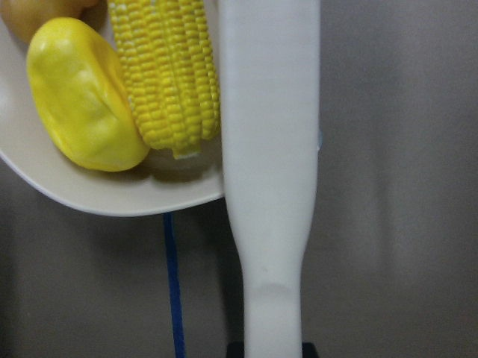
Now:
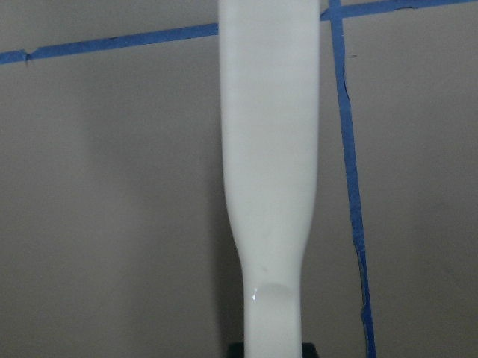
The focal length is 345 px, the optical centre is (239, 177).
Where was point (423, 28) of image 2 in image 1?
out of view
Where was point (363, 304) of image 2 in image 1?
out of view
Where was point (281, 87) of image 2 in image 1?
moved
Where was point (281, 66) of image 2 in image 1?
moved
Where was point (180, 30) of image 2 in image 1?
out of view
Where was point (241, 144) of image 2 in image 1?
moved
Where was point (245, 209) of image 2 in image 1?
moved
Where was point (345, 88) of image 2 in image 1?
out of view
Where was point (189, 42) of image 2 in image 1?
out of view
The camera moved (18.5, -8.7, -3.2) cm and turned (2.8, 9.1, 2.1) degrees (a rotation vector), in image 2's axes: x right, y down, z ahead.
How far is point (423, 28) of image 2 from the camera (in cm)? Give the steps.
Match in image 1: out of view, so can't triangulate
Depth by eye ≈ 28.9 cm
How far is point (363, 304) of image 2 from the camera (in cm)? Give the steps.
Match in image 1: out of view, so can't triangulate
Depth by eye ≈ 30.0 cm
